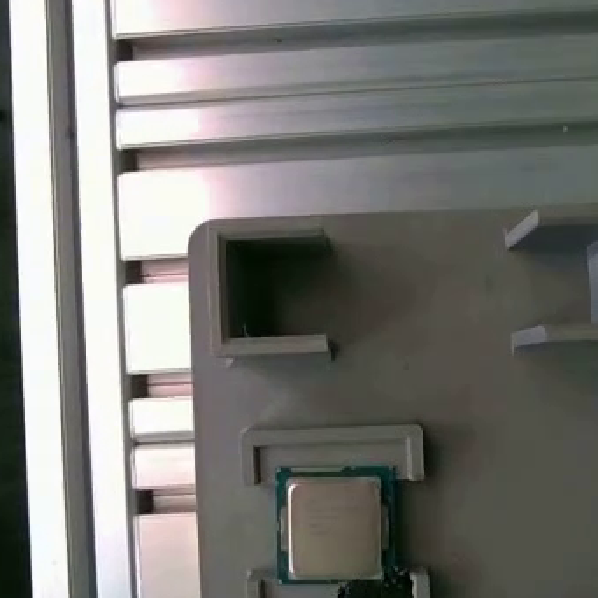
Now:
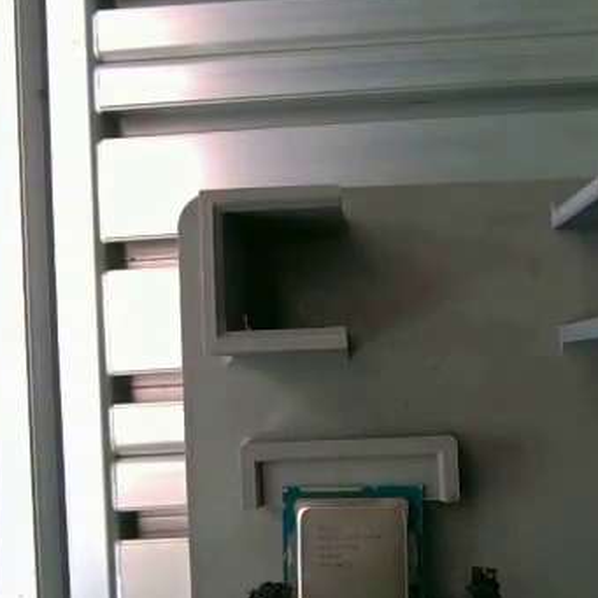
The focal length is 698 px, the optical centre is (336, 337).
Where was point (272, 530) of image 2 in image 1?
[267, 504]
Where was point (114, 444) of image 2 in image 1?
[133, 433]
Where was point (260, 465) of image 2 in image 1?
[257, 449]
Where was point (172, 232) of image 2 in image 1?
[183, 252]
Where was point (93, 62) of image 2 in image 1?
[115, 106]
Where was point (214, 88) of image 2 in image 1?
[219, 129]
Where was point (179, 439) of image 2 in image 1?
[189, 428]
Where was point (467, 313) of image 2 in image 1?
[433, 321]
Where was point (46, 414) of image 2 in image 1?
[75, 407]
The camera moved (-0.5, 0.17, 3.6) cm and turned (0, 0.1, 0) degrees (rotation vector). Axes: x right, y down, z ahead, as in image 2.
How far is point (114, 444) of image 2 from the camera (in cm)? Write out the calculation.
Same point in image 1: (133, 433)
Lens distortion: small
Without the rotation = (133, 433) rotated by (0, -0.1, 0) degrees = (132, 433)
Shift in x = 132 − 114 = 18 px
Pixels from centre = 132 − 336 = -204 px
Depth = (focal length × move right − pixels from centre × move ahead) ÷ shift = (698 × (-0.5) − (-204) × 3.6) ÷ 18 = (-349 − (-734.4)) ÷ 18 = 385.4 ÷ 18 = 21.4 cm
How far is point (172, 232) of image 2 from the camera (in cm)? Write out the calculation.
Same point in image 1: (183, 252)
Lens distortion: small
Without the rotation = (183, 252) rotated by (0, -0.1, 0) degrees = (182, 252)
Shift in y = 252 − 232 = 20 px
Pixels from centre = 252 − 337 = -85 px
Depth = (focal length × move down − pixels from centre × move ahead) ÷ shift = (698 × 0.17 − (-85) × 3.6) ÷ 20 = (118.66 − (-306)) ÷ 20 = 424.66 ÷ 20 = 21.2 cm
